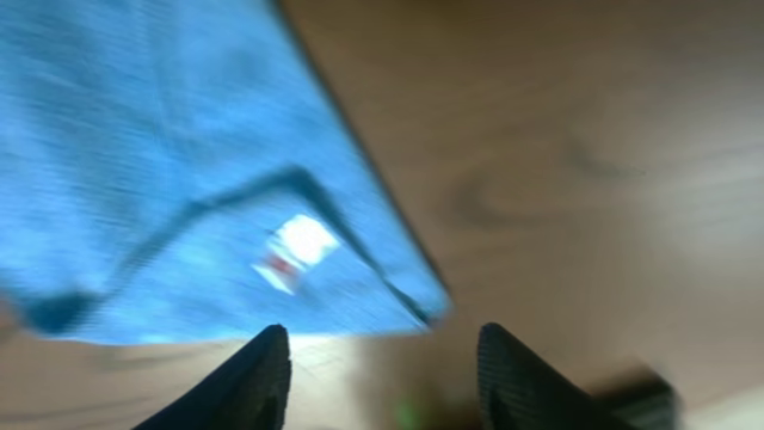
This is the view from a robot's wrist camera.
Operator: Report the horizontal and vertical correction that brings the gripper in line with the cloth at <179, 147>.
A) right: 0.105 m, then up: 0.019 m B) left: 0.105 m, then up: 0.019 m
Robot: B
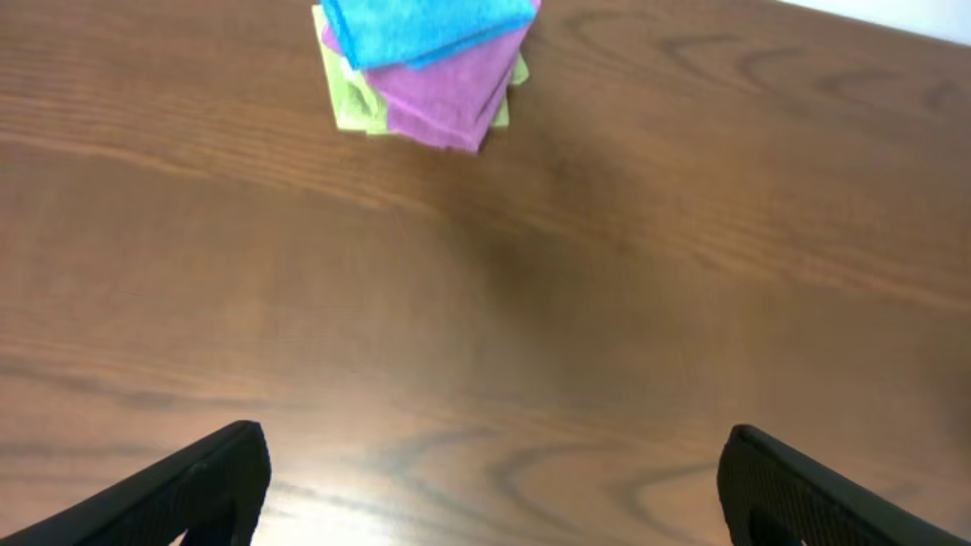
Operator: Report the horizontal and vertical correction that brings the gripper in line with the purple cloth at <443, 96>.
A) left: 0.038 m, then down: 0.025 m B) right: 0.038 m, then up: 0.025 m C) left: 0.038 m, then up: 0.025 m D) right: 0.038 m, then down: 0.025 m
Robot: C
